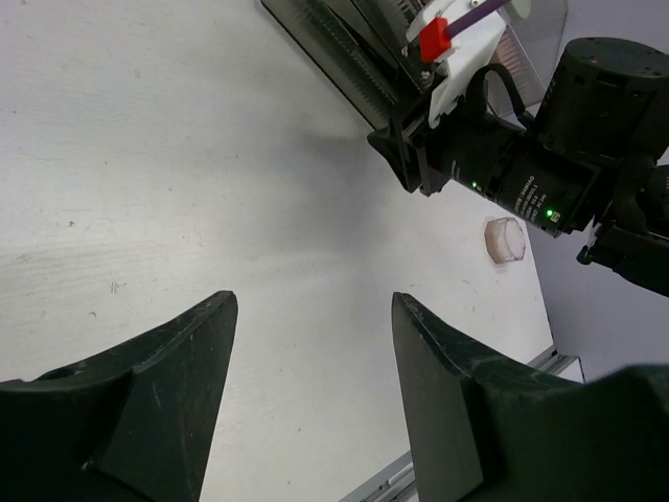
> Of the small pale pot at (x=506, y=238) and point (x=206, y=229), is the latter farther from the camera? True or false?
false
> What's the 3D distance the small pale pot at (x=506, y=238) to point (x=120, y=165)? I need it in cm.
49.0 centimetres
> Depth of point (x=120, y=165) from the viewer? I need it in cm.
26.9 centimetres
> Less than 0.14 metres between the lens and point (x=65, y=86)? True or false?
false
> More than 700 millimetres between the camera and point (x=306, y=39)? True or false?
false
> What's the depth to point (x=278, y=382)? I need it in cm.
32.0 centimetres
